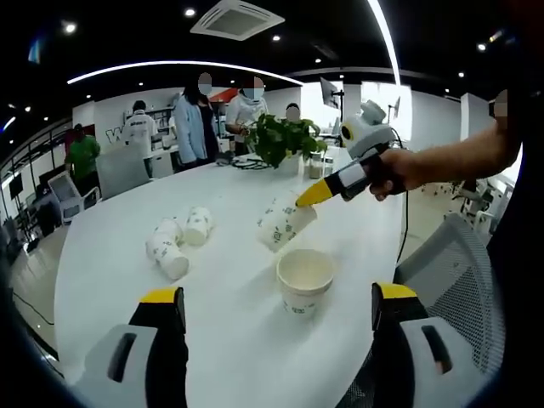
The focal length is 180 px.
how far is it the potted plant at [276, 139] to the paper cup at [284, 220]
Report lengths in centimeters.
~57.0 cm
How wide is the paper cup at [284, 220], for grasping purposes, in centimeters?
~7.2 cm
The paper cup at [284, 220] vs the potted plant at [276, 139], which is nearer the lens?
The paper cup
